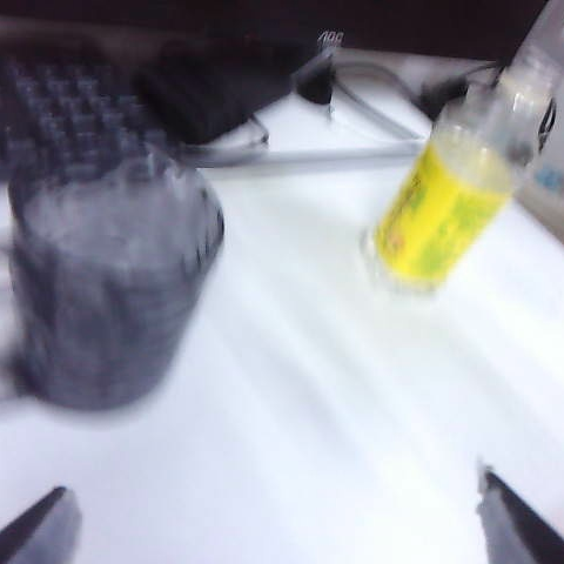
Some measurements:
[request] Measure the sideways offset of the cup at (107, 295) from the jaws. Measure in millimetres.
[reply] Around 68 mm left.
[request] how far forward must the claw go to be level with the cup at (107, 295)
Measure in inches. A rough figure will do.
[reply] About 4 in.
